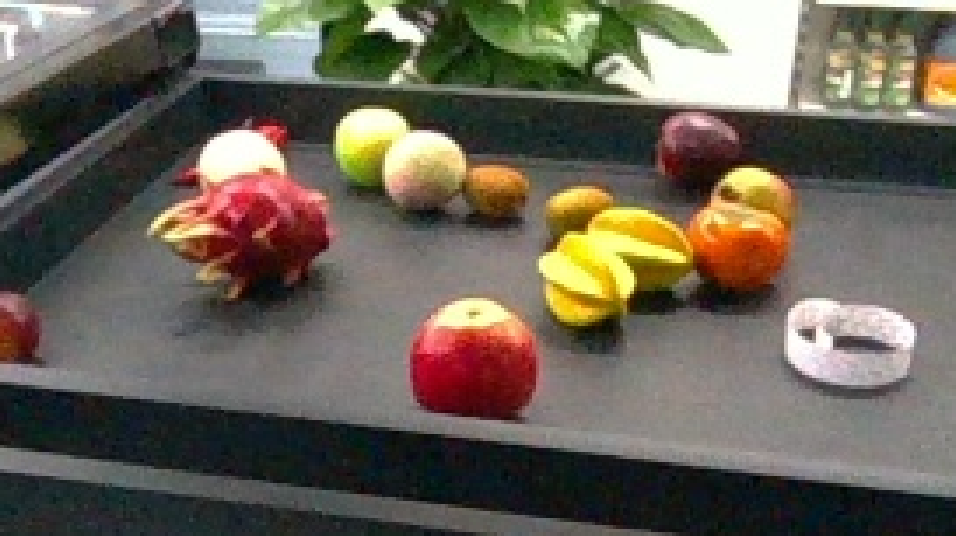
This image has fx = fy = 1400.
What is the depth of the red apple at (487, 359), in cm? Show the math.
Actual size ≈ 9.2 cm
Endpoints: (411, 359), (537, 359)
Size in the image = 537 − 411 = 126 px
Depth = focal length × actual size / size in the image = 1400 × 9.2 / 126 = 102.2 cm
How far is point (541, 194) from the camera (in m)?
1.471
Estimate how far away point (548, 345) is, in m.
1.144
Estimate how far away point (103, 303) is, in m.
1.229
